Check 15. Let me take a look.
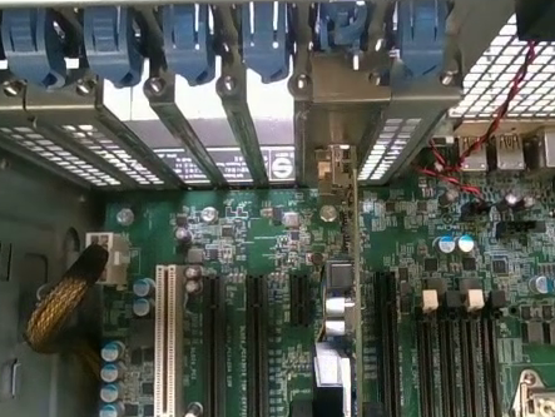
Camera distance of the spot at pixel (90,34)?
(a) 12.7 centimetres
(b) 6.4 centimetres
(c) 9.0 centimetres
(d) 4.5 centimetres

(a) 12.7 centimetres

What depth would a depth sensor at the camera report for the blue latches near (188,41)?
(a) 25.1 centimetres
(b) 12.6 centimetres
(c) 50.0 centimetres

(b) 12.6 centimetres

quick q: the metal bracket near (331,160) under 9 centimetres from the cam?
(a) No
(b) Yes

(a) No

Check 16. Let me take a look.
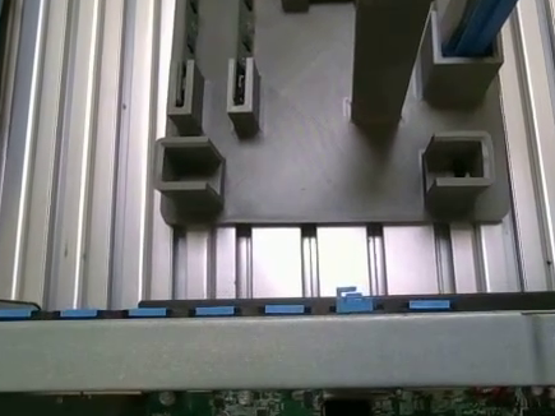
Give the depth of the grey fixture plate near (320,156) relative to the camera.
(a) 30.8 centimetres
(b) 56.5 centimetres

(a) 30.8 centimetres

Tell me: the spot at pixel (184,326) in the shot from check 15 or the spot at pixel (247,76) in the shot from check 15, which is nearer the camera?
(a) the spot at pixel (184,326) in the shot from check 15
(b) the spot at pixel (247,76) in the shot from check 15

(b) the spot at pixel (247,76) in the shot from check 15

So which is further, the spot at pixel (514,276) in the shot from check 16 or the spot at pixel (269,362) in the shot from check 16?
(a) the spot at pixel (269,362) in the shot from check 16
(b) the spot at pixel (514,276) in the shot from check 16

(b) the spot at pixel (514,276) in the shot from check 16

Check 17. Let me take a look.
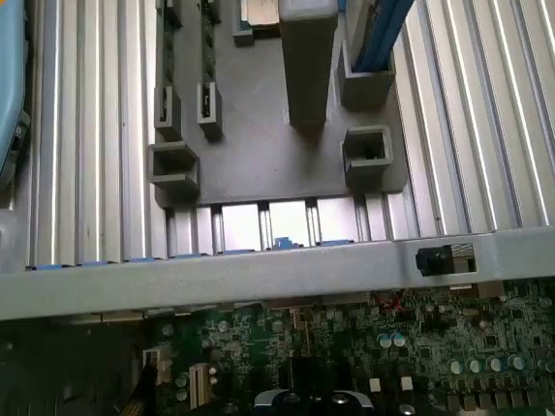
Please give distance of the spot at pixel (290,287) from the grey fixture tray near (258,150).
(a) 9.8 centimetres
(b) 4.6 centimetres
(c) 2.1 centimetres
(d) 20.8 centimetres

(d) 20.8 centimetres

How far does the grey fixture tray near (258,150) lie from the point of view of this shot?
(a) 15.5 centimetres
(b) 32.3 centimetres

(b) 32.3 centimetres

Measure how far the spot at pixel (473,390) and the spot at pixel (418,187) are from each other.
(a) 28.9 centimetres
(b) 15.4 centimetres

(b) 15.4 centimetres

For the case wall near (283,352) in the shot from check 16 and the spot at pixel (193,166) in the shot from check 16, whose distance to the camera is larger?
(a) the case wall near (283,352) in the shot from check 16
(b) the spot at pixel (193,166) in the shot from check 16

(b) the spot at pixel (193,166) in the shot from check 16

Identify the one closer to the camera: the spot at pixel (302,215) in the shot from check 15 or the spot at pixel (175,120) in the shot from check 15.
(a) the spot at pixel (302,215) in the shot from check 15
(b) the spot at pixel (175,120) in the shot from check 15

(b) the spot at pixel (175,120) in the shot from check 15

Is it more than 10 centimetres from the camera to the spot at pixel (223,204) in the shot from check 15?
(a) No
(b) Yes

(b) Yes

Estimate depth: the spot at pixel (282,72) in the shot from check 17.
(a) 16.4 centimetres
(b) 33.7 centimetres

(b) 33.7 centimetres

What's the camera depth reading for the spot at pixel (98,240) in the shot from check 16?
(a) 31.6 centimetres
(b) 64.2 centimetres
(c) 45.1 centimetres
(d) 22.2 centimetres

(a) 31.6 centimetres

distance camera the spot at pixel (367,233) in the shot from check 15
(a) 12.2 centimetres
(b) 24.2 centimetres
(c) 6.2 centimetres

(b) 24.2 centimetres

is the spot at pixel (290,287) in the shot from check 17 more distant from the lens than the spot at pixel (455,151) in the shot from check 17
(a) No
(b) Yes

(a) No

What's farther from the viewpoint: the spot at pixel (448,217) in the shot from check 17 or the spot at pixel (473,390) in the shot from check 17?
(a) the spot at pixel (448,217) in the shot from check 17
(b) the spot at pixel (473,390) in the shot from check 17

(a) the spot at pixel (448,217) in the shot from check 17

